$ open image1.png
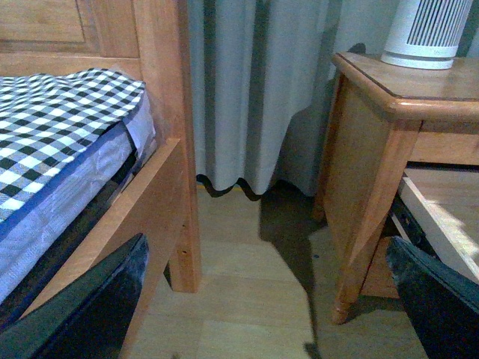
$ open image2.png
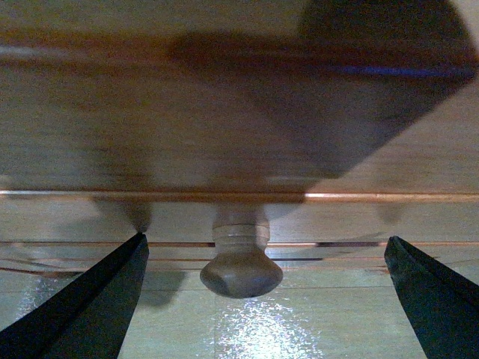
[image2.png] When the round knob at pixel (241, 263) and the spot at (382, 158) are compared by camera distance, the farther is the round knob at pixel (241, 263).
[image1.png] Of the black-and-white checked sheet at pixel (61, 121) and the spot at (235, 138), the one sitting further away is the spot at (235, 138).
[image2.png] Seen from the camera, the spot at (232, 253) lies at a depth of 0.095 meters.
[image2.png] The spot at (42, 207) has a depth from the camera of 0.077 meters.
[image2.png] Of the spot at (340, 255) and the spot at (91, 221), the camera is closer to the spot at (91, 221).
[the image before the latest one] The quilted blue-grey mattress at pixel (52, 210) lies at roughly 0.238 meters from the camera.
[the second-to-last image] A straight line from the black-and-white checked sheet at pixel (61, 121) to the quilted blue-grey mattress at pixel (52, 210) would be 0.099 meters long.
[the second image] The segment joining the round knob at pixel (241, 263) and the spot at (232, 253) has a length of 0.004 meters.
